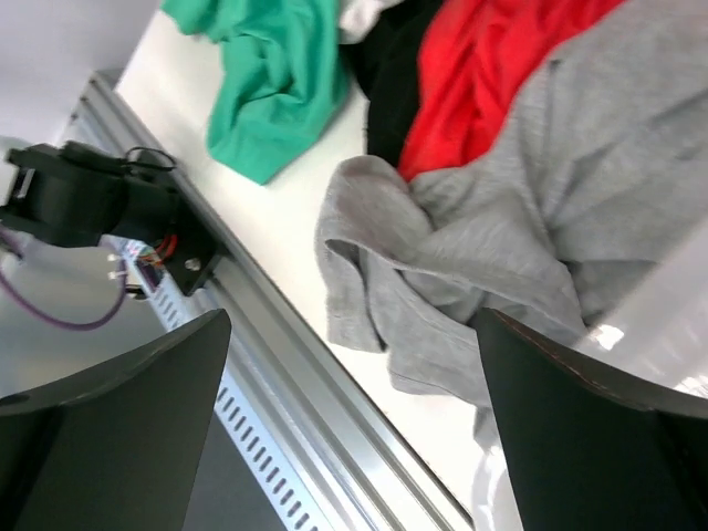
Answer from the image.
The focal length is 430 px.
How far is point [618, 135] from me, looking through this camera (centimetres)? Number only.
19.5
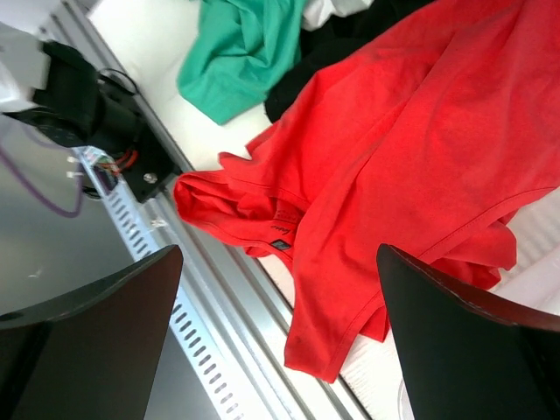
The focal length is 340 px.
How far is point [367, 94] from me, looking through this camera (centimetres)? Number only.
27.4
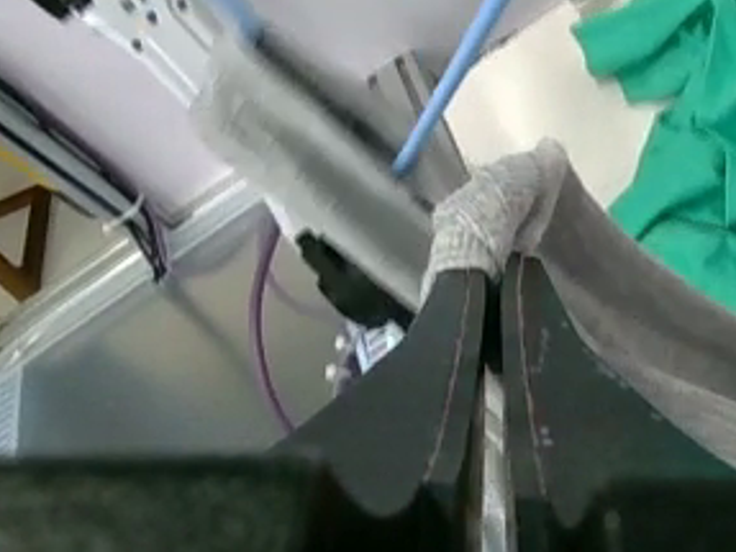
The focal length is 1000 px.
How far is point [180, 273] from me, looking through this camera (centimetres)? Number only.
92.9
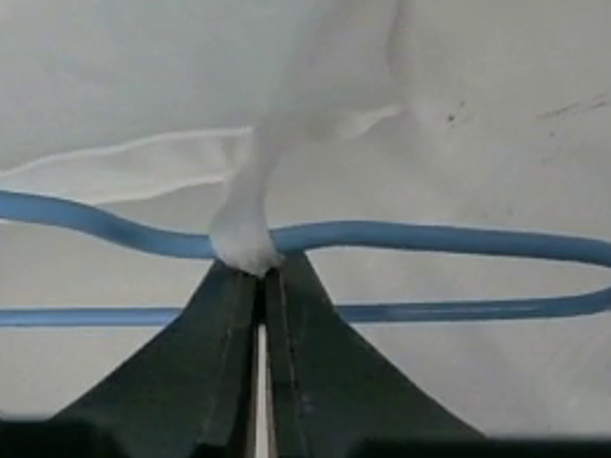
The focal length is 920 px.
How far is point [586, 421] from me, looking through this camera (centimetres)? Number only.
29.0
